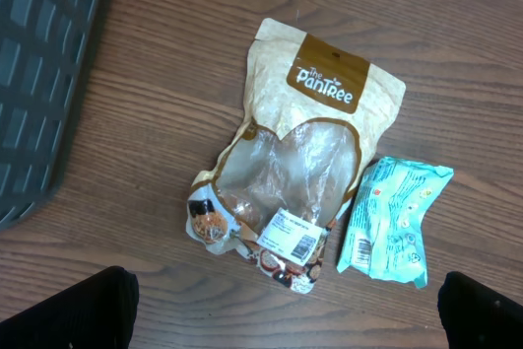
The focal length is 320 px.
Centring the teal packet near (404, 182) horizontally in the photo means moving it to the left.
Moving the teal packet near (404, 182) over to the brown Pantree pouch near (268, 201) requires a horizontal shift in the frame to the left.
